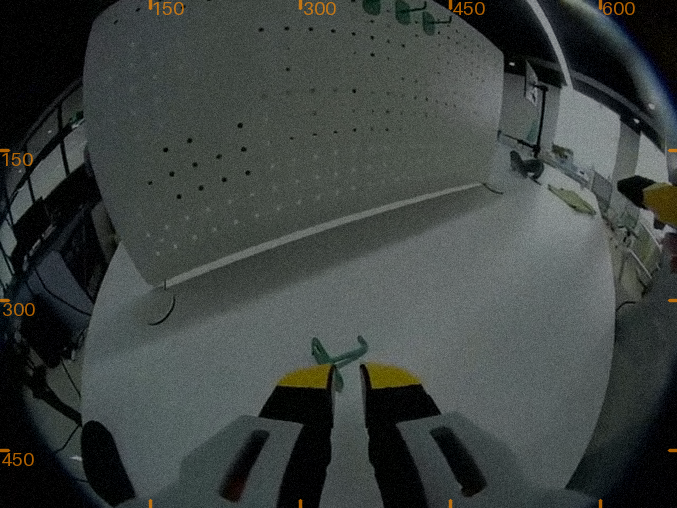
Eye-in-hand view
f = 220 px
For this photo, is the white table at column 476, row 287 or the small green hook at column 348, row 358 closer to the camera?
The small green hook.
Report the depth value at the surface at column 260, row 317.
About 19.2 cm.
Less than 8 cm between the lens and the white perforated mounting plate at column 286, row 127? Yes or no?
No.
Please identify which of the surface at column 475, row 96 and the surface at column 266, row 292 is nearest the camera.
The surface at column 266, row 292.
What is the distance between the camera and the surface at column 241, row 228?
About 23.5 cm.
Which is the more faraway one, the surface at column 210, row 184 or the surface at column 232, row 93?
The surface at column 210, row 184.
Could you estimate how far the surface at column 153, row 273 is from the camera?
About 19.5 cm.
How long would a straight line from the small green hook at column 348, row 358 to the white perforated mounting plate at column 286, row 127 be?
About 22.3 cm.
